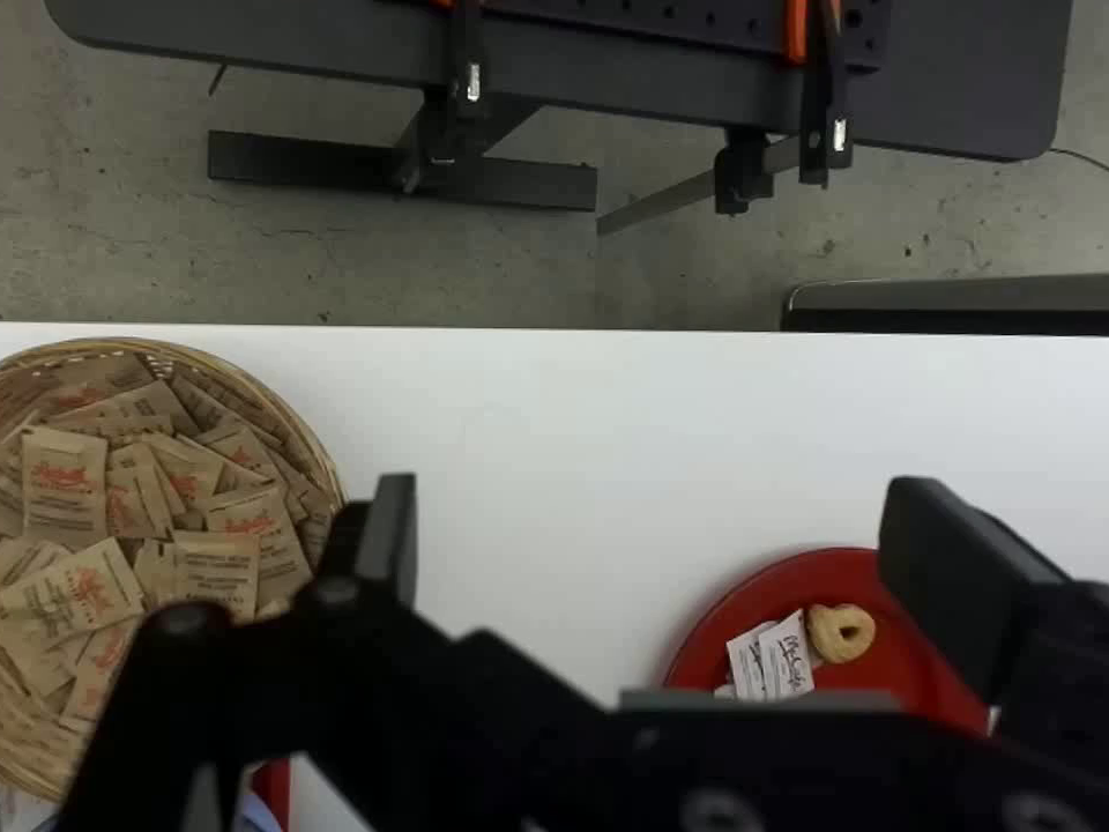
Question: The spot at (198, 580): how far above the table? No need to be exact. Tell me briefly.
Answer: It's 53 millimeters up.

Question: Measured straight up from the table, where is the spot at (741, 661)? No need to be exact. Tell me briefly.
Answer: It's 23 millimeters up.

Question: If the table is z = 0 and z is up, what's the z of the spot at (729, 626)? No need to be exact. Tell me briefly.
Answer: It's 22 millimeters up.

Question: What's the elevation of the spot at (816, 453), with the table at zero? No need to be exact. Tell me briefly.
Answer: It's 0 millimeters up.

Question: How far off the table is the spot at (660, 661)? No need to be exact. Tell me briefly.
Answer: Its height is 0 millimeters.

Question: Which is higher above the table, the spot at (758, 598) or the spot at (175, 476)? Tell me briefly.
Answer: It's the spot at (175, 476).

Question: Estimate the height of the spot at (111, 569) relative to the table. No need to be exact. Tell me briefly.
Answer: Its height is 49 millimeters.

